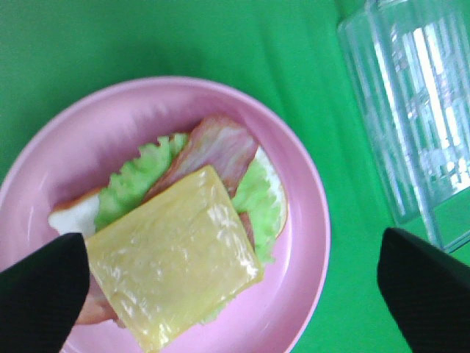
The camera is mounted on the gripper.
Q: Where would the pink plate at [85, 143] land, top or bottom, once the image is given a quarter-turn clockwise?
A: top
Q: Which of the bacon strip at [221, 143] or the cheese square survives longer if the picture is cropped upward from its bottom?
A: the bacon strip
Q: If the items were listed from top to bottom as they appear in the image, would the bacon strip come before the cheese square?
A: yes
